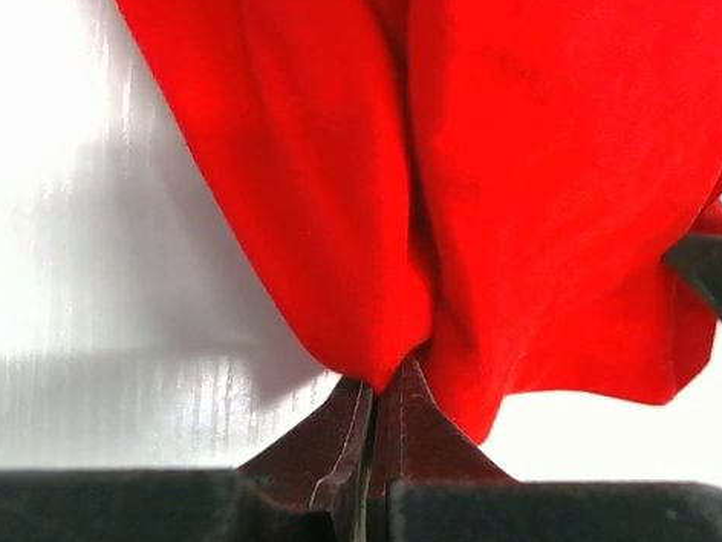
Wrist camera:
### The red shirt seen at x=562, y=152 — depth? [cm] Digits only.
14.2

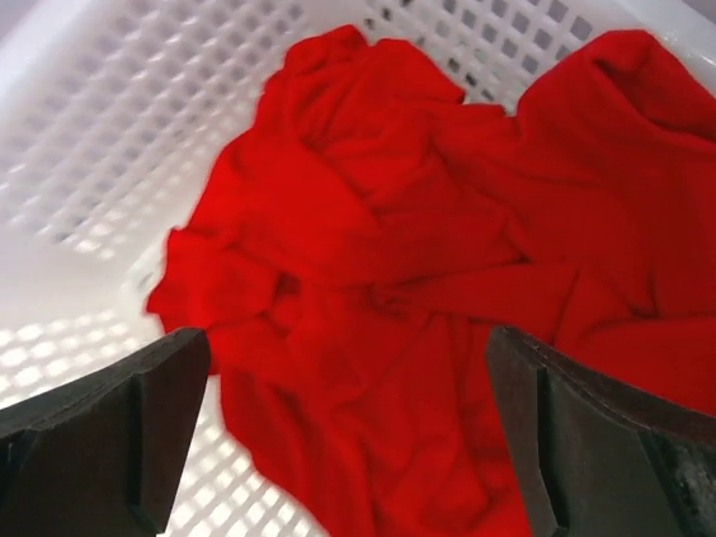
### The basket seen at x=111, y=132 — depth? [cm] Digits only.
23.2

